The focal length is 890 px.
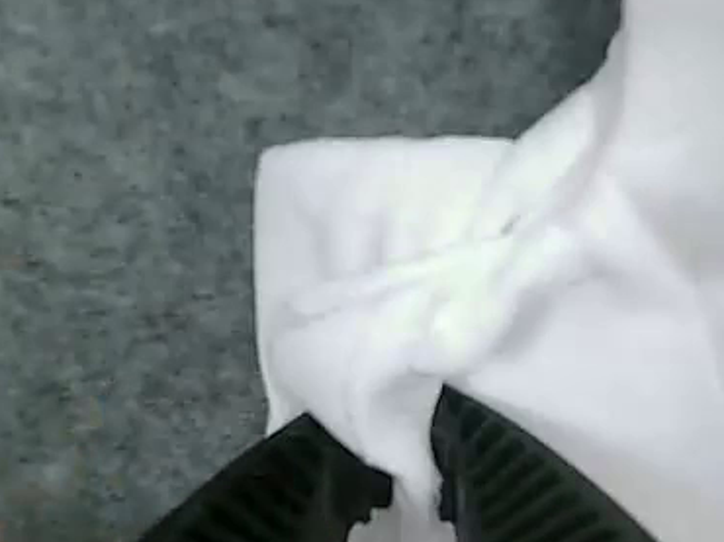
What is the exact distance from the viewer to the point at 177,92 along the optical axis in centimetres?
10.3

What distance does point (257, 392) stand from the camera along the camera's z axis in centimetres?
12.0

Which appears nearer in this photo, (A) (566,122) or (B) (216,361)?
(A) (566,122)

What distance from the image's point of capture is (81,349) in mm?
120

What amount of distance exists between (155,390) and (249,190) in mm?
33

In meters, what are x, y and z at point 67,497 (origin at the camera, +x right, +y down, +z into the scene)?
(-0.042, 0.033, 0.132)

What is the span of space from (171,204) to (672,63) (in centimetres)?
5.9

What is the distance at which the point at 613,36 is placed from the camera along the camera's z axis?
0.09m

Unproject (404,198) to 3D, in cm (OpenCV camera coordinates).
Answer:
(0.5, -0.8, 10.2)

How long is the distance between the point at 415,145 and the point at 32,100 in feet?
0.14

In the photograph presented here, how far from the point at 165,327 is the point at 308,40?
42mm

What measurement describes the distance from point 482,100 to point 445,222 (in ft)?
0.05

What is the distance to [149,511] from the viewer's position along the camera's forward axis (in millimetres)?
132

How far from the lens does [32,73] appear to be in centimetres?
10.4

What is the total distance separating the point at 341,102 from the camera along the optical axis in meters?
0.10

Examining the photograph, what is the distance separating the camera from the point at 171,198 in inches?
4.28

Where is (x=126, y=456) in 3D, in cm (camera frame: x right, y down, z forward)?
(-3.3, 2.6, 12.8)

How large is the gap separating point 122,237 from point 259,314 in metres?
0.02

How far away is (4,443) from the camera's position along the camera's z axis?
129mm

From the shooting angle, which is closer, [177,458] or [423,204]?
[423,204]

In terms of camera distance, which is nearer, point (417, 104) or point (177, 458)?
point (417, 104)
